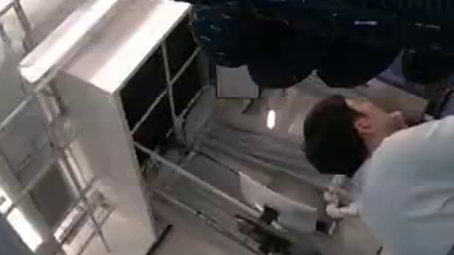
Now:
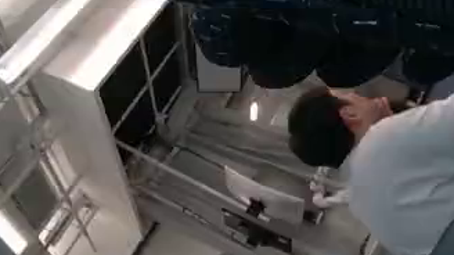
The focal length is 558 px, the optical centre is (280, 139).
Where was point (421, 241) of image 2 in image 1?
out of view
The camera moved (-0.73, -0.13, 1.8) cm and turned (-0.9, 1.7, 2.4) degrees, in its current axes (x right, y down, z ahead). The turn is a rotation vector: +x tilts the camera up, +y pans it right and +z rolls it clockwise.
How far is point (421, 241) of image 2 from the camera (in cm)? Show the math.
Match in image 1: out of view, so can't triangulate
Estimated depth ≈ 132.3 cm
